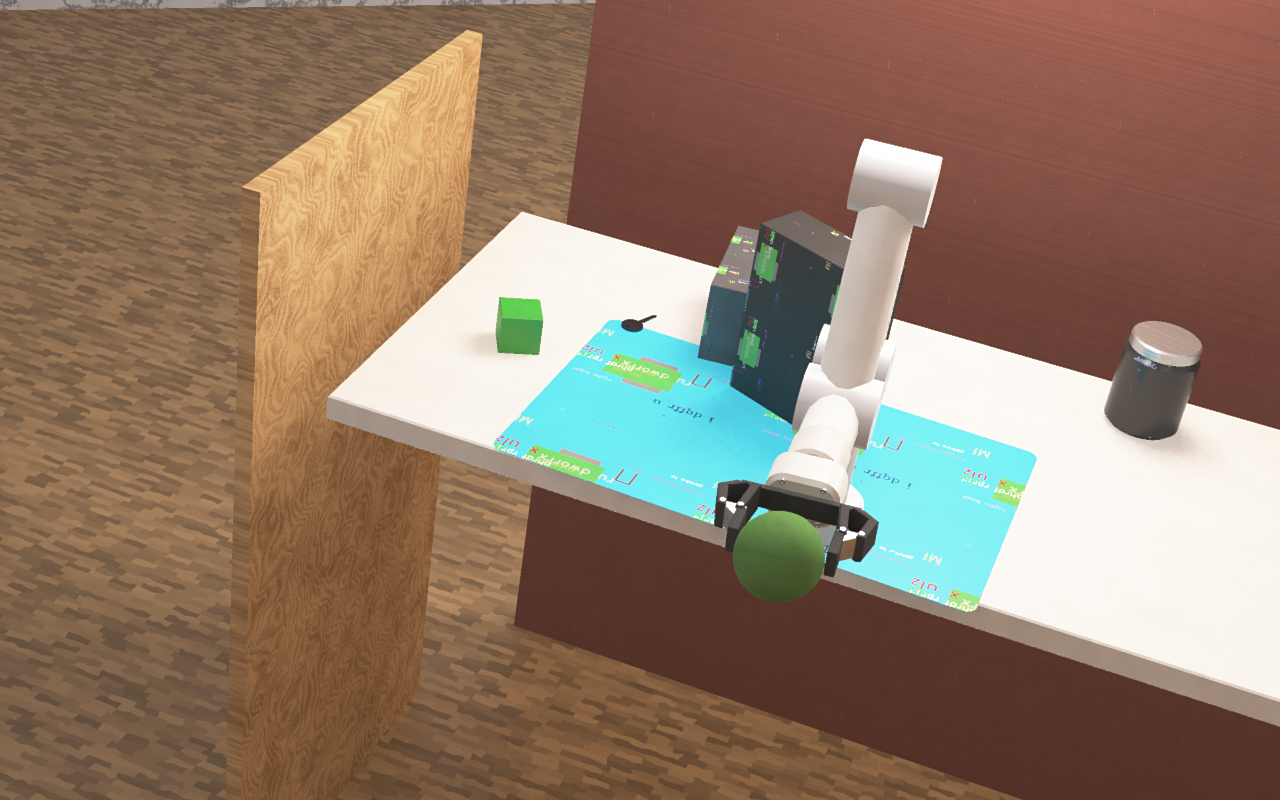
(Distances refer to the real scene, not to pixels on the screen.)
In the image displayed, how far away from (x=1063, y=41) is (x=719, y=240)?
52.7 cm

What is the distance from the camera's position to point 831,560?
1.42 m

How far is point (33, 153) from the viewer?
402.4cm

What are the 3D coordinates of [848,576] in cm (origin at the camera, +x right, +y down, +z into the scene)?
(19.8, 16.8, 173.1)

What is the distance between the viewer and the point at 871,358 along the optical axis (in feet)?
5.20

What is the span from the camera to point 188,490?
3.05 m

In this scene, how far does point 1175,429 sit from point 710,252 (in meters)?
0.70

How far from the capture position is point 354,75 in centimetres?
464.6

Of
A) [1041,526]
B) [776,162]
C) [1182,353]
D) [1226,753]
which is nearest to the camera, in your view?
[1041,526]

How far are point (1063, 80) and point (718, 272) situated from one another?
1.710 ft

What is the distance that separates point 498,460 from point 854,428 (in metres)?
0.41

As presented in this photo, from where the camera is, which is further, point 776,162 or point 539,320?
point 776,162

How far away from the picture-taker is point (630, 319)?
205.7 centimetres

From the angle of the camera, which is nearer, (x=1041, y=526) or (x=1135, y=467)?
(x=1041, y=526)

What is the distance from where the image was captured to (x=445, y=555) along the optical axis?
299.6cm

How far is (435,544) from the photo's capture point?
301.8cm

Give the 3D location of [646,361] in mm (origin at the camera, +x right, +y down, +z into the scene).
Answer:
(7, -42, 1989)
